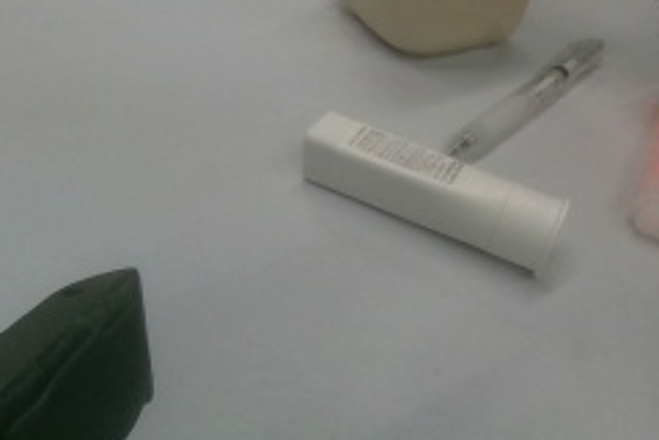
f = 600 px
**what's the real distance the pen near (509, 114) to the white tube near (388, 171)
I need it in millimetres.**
about 95 millimetres

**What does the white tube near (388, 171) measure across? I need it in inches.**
about 0.9 inches

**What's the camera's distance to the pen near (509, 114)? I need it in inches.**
about 10.3 inches

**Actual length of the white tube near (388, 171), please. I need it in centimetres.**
about 8.6 centimetres

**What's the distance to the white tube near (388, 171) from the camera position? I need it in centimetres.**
about 19.4 centimetres

